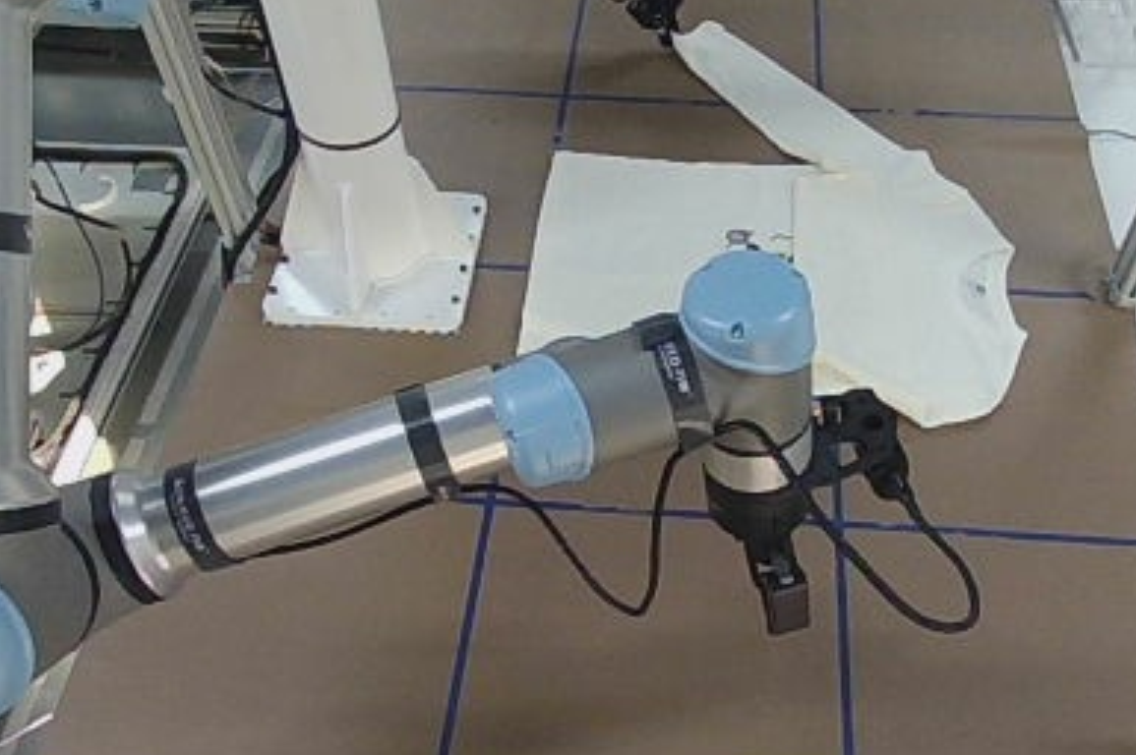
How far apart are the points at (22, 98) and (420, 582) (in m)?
0.682
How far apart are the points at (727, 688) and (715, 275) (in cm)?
58.2
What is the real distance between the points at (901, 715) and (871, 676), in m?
0.050
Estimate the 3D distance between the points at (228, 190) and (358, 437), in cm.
81.3
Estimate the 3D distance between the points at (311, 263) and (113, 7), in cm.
80.1
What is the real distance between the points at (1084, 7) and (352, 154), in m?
1.485
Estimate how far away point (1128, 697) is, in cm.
111.2
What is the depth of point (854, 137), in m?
1.648
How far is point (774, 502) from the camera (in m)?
0.740
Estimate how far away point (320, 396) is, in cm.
135.0
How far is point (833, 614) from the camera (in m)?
1.170
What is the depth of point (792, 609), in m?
0.780
